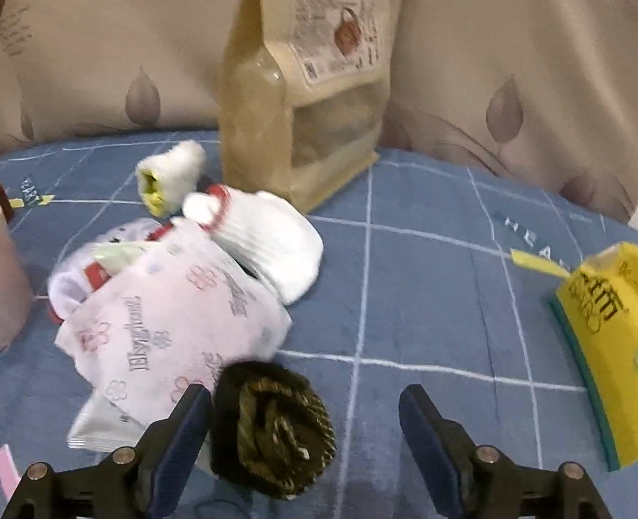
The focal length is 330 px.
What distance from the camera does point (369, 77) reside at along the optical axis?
0.269 m

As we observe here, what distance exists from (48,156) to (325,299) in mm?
493

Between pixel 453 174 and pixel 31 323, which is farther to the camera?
pixel 453 174

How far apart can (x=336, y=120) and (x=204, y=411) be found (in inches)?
8.98

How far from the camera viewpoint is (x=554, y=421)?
150mm

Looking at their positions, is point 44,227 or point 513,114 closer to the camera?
point 44,227

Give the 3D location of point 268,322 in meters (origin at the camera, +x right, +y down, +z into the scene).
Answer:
(-0.025, 0.031, 0.158)

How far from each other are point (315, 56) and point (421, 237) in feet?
0.543

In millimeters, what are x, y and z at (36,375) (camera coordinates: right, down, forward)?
(-182, 67, 140)

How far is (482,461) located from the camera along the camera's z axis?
0.064m

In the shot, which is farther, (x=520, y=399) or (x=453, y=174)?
(x=453, y=174)

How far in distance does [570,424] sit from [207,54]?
0.493 metres

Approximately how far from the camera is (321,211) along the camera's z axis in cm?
27.5

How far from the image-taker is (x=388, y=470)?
0.131 meters

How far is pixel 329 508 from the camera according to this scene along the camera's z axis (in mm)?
116

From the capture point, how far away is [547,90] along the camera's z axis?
0.284 meters

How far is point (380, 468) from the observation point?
0.131 meters

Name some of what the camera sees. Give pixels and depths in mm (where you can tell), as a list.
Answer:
- yellow tissue package [635,353]
- rolled dark patterned sock [276,437]
- tall beige food bag [307,78]: 198 mm
- white-yellow roll [170,175]: 236 mm
- tissue pack [170,337]: 118 mm
